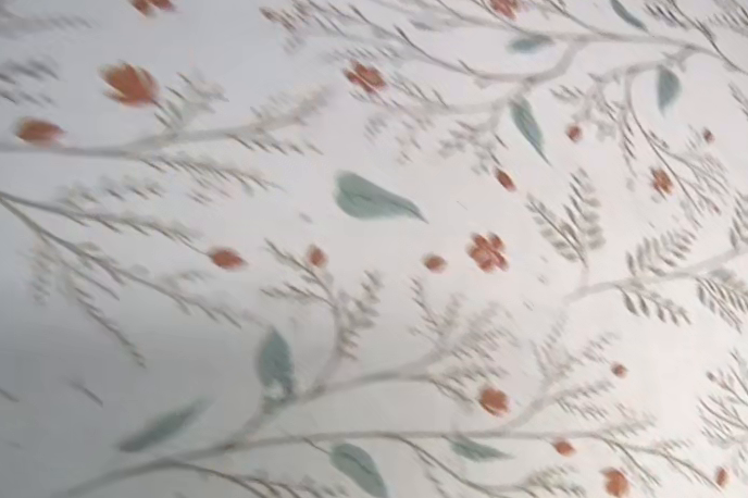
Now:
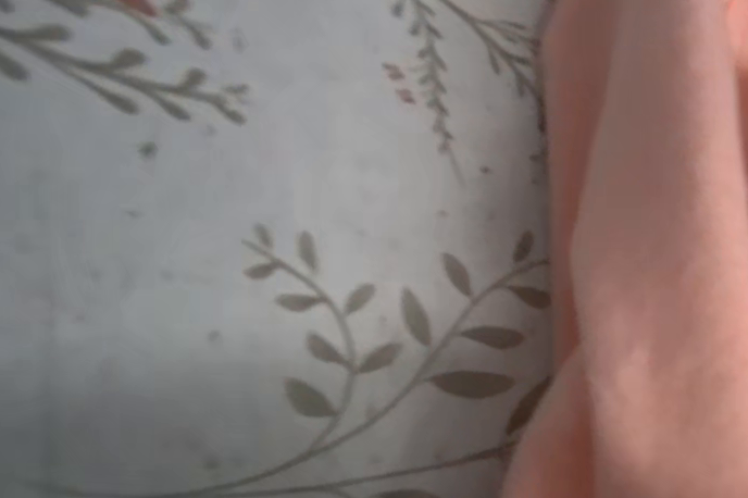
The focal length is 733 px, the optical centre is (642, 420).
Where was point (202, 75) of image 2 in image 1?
out of view
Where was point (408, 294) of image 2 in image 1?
out of view
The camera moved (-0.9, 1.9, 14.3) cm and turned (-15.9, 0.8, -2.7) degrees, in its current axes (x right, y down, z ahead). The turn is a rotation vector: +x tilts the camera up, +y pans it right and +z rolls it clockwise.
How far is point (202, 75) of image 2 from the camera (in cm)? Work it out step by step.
Match in image 1: out of view, so can't triangulate
Depth ~ 10.0 cm
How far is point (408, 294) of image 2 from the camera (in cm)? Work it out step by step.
Match in image 1: out of view, so can't triangulate
Depth ~ 11.1 cm
